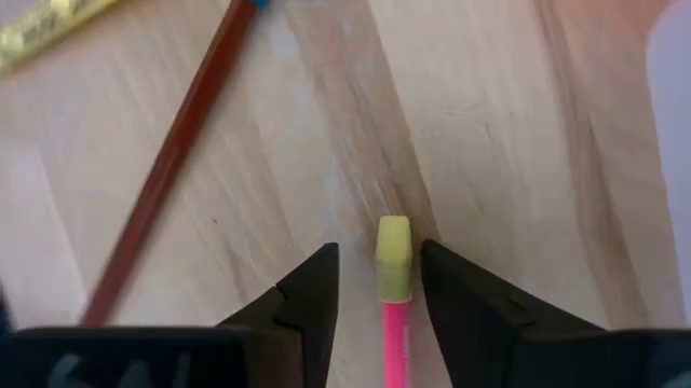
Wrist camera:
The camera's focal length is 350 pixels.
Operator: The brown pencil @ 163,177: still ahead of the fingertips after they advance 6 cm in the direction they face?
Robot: no
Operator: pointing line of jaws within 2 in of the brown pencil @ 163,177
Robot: no
